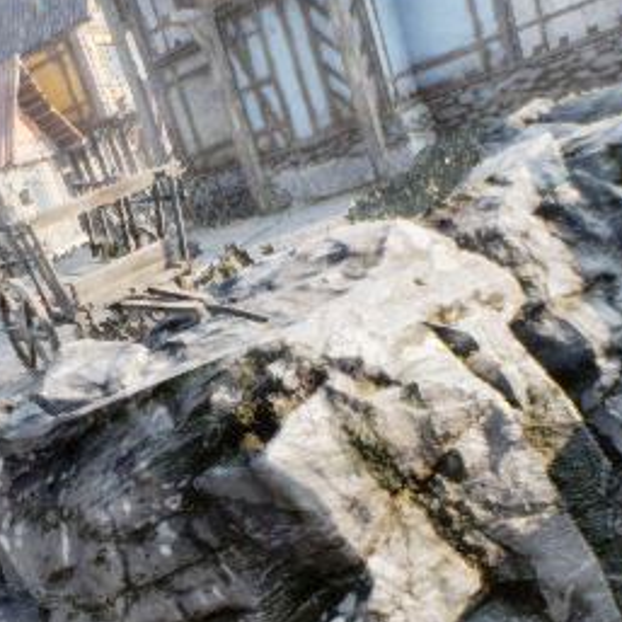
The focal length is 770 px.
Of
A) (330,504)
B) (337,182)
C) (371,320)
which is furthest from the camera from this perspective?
(337,182)

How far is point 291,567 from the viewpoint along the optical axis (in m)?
5.75

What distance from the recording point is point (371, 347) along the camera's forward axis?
19.3 feet

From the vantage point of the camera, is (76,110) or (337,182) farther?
(76,110)

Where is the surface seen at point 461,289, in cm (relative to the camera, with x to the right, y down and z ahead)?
(113, -13, 668)

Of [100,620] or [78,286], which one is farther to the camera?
[78,286]

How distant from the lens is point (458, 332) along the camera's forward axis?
20.7 feet

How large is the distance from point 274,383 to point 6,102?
70.4ft

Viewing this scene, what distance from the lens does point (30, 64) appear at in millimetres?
27594

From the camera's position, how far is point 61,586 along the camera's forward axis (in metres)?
5.80

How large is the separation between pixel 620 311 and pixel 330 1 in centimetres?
930

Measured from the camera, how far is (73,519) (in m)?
5.65

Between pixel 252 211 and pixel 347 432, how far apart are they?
11.9m

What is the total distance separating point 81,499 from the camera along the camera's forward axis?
5.60m

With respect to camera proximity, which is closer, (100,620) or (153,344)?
(100,620)

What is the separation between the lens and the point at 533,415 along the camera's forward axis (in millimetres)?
6497

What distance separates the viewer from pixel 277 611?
5806 millimetres

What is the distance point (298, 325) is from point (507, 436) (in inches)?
69.6

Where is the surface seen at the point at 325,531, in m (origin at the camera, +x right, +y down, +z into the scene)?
(0.08, 1.59, 5.52)

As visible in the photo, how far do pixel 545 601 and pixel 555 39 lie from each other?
1159 centimetres

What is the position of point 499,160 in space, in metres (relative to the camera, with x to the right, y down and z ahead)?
(2.11, -1.71, 10.14)

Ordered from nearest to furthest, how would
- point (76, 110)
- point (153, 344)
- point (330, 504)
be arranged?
point (330, 504) → point (153, 344) → point (76, 110)

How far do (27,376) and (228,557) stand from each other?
3860mm
